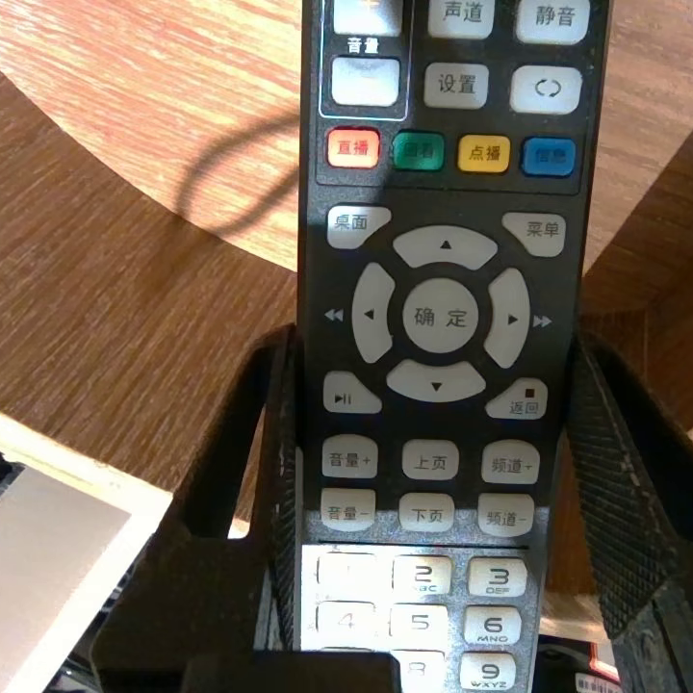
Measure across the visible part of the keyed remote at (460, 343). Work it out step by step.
Physical span ≈ 4.6 cm
Opposite edges: (298, 335), (574, 349)
Span in the image = √((574 - 298)² + (349 - 335)²) = 276 px
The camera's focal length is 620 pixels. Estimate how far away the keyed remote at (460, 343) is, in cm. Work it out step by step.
Depth = focal length · physical span / span in the image = 620 · 4.6 / 276 = 10.3 cm
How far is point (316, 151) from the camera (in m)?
0.099
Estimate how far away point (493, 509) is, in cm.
11.0
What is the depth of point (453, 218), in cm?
9.9
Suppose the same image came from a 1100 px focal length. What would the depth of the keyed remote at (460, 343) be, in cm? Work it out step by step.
Depth = focal length · physical span / span in the image = 1100 · 4.6 / 276 = 18.3 cm
